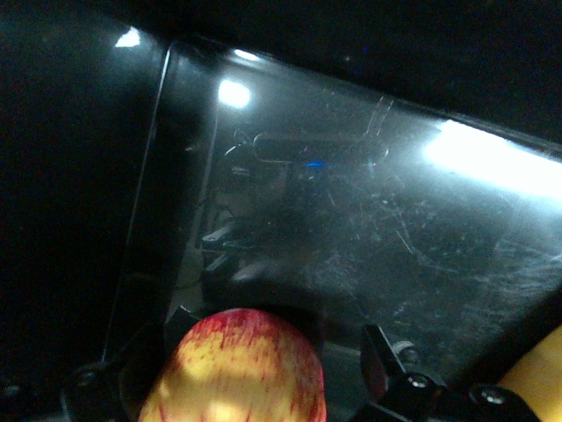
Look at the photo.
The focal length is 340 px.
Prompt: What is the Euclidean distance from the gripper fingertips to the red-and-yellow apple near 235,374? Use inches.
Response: 2.1 in

